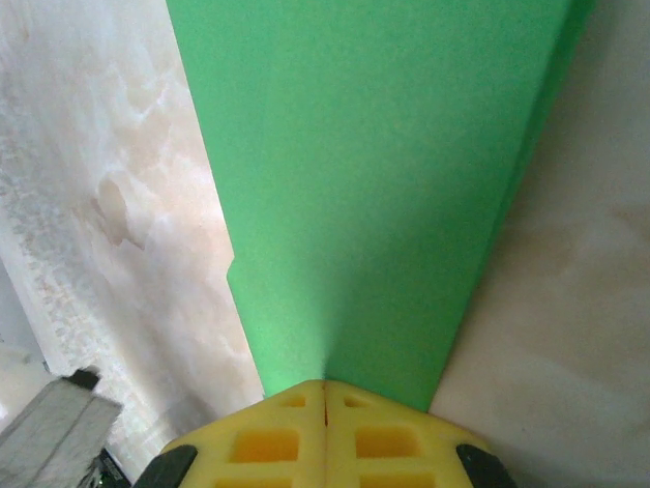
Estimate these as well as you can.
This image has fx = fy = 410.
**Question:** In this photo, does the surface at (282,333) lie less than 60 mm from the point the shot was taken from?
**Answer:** No.

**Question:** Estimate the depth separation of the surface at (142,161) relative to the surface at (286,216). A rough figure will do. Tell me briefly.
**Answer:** Roughly 43 mm.

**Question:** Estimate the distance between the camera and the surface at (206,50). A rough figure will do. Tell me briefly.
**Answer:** Somewhere near 79 mm.

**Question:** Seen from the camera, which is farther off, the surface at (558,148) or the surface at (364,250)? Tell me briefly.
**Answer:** The surface at (364,250) lies farther out.

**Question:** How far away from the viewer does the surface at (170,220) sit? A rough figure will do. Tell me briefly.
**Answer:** 122 mm, roughly.

